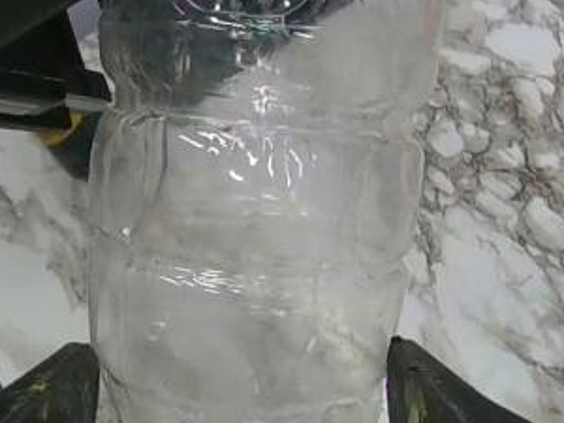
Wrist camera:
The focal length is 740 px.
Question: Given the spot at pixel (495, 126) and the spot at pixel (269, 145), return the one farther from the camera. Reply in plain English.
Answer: I think the spot at pixel (495, 126).

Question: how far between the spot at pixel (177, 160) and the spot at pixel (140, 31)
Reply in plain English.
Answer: Close to 2.4 cm.

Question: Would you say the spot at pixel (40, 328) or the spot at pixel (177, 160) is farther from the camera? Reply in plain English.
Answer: I think the spot at pixel (40, 328).

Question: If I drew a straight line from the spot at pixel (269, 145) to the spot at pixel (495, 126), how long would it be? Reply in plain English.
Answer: Best guess: 43.4 cm.

